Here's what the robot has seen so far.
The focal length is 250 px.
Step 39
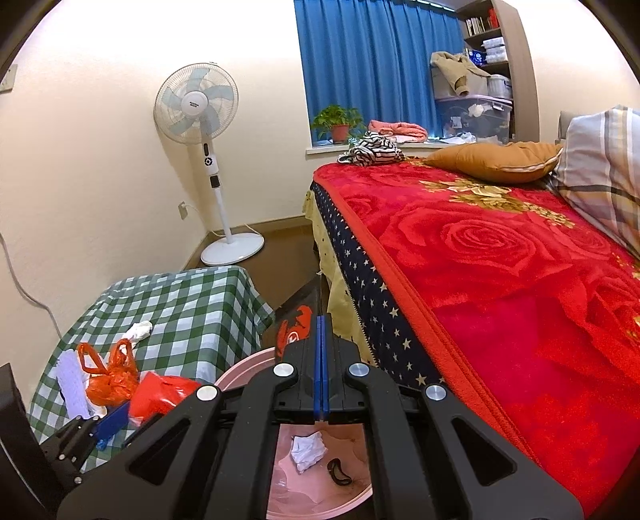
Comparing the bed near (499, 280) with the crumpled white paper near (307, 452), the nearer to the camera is the bed.
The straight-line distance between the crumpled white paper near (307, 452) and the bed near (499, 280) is 46 centimeters.
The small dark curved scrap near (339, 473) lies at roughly 35 centimeters from the camera.
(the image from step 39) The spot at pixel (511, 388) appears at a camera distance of 11 centimeters.
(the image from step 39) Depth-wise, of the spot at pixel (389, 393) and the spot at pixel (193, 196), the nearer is the spot at pixel (389, 393).
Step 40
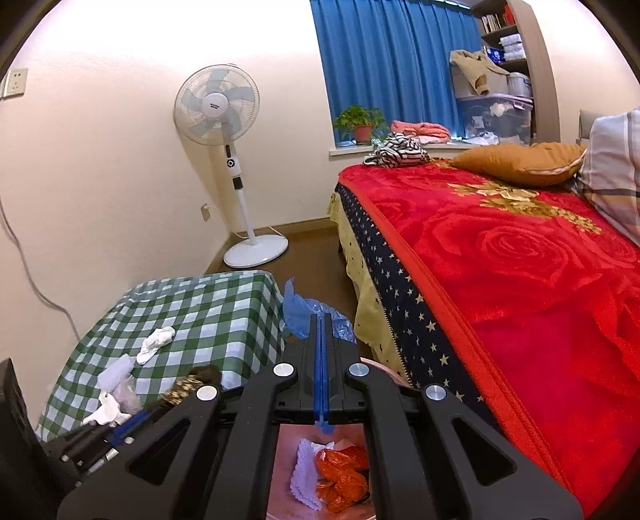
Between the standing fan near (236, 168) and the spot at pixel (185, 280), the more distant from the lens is the standing fan near (236, 168).
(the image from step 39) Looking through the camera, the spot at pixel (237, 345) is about 42 centimeters away.
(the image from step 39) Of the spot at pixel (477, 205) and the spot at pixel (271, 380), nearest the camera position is the spot at pixel (271, 380).
